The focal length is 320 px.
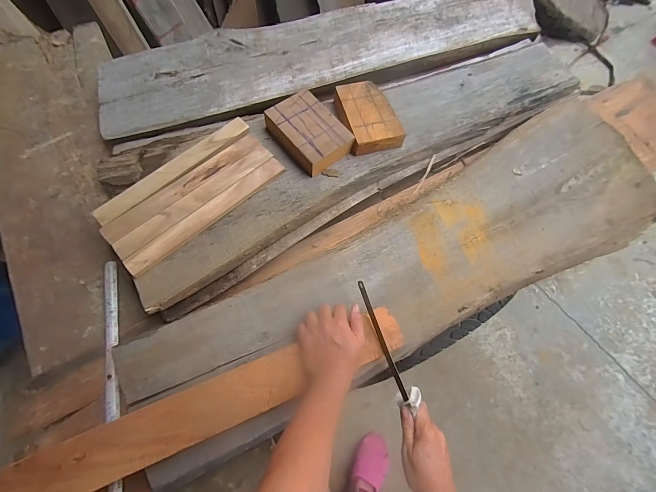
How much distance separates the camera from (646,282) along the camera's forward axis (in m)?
1.27

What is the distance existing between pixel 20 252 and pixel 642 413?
1855 mm

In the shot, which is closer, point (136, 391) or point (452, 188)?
point (136, 391)

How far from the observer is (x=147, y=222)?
1.786 ft

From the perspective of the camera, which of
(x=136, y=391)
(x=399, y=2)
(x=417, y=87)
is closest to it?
(x=136, y=391)

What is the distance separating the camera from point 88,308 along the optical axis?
0.56 m

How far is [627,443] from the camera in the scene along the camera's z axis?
111.6 centimetres

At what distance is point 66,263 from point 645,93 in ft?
4.64

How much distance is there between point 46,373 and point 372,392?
919 millimetres

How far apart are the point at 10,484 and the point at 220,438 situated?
248 mm

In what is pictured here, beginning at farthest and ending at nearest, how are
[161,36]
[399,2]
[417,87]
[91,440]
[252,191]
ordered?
[161,36], [399,2], [417,87], [252,191], [91,440]

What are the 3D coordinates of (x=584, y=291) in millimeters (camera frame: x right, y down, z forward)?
(1020, 179, 1250)

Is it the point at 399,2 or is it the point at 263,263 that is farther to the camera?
the point at 399,2

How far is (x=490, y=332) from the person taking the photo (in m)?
1.20

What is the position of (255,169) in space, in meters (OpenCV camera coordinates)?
(-0.137, -0.146, 0.600)

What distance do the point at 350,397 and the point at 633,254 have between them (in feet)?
4.27

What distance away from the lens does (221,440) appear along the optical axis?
0.48 meters

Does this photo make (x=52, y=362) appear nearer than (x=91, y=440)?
No

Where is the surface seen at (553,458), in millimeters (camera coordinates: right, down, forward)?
(772, 722, 1106)

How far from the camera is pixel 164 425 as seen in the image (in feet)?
1.51

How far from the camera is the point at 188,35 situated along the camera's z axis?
99.1 cm

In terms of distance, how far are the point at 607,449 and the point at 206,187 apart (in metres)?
1.53

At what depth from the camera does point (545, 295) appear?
1.25 meters
